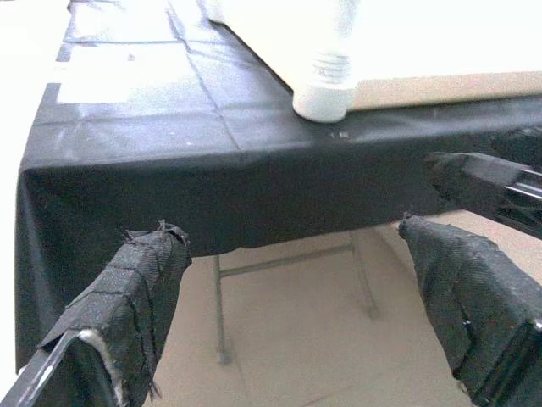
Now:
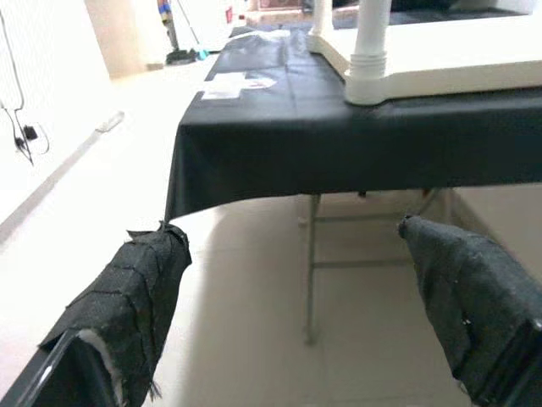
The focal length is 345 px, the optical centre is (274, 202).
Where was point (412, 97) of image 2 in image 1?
[375, 109]
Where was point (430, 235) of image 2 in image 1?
on the gripper
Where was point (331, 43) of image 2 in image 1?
[239, 14]
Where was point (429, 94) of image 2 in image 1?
[395, 106]
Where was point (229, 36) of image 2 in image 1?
out of view
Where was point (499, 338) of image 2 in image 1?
on the gripper
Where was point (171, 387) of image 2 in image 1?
out of view
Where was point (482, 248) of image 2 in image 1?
on the gripper
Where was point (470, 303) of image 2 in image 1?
on the gripper
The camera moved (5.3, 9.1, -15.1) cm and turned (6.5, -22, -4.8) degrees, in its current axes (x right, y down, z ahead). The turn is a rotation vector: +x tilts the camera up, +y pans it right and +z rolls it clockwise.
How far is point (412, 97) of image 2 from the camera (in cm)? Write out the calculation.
In image 1: (375, 109)
Lens distortion: small
Without the rotation = (375, 109) rotated by (-6.5, 22, 4.8) degrees = (549, 151)
Disparity in x = 549 - 412 = 137 px
Pixels from centre = 549 - 274 = 275 px
Depth = (focal length * move right - pixels from centre * move ahead) / disparity = (345 * 5.3 - 275 * (-15.1)) / 137 = (1828.5 - (-4152.5)) / 137 = 5981 / 137 = 43.7 cm
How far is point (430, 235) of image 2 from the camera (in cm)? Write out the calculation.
In image 1: it moves with the camera, so can't triangulate
Depth by eye ~ 8.9 cm
